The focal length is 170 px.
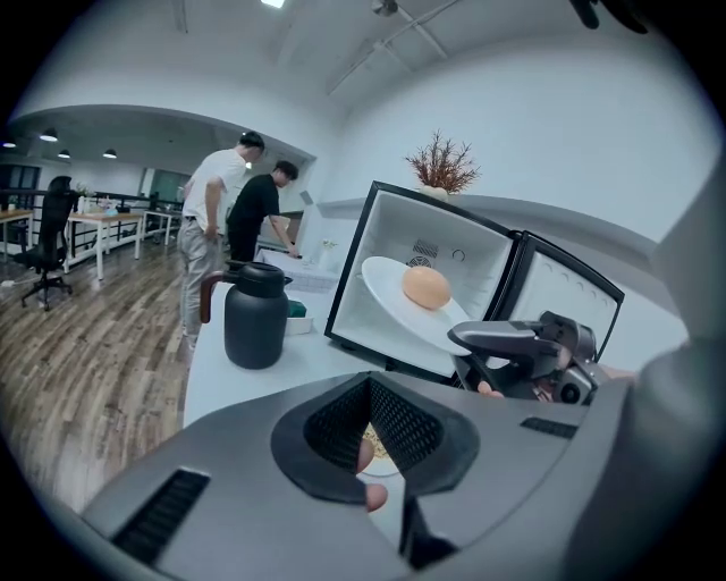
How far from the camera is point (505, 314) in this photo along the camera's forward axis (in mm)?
346

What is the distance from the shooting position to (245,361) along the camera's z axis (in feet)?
0.987

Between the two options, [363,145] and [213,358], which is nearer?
[213,358]

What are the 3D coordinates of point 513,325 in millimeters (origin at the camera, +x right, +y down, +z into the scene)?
(140, 34, 131)

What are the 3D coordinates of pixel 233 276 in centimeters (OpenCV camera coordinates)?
(-24.9, -2.4, 27.6)

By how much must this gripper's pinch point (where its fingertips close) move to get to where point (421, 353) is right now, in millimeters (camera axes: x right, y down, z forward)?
(175, 156, 414)

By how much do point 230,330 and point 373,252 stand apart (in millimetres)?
492

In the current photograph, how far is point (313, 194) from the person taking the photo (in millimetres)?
2223

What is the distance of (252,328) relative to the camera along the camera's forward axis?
28.8 centimetres

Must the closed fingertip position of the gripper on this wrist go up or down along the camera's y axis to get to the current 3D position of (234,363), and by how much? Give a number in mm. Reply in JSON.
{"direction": "down", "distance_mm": 111}

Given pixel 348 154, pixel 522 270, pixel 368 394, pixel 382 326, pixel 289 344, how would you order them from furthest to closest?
pixel 348 154
pixel 382 326
pixel 289 344
pixel 522 270
pixel 368 394

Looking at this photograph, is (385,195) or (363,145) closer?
(385,195)

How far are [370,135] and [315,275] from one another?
1623mm

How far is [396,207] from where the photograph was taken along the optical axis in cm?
46.2

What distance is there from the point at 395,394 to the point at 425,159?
0.663 metres

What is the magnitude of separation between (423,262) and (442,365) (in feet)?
1.193

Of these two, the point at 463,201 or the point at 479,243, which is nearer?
the point at 479,243

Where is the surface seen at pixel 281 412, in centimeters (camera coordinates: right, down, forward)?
(-3.7, 5.4, 6.1)

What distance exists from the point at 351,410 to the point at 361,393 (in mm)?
12

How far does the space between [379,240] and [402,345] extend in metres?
0.383

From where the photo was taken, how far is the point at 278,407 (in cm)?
6.5

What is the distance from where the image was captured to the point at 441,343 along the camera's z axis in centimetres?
13.9

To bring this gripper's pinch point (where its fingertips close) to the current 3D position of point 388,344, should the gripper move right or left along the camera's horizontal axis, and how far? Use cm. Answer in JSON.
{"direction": "right", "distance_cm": 6.4}

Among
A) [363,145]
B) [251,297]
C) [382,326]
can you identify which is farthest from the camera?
[363,145]

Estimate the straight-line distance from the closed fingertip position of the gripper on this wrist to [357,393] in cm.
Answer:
2.4

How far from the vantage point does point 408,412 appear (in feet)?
0.228

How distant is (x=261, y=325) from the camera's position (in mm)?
297
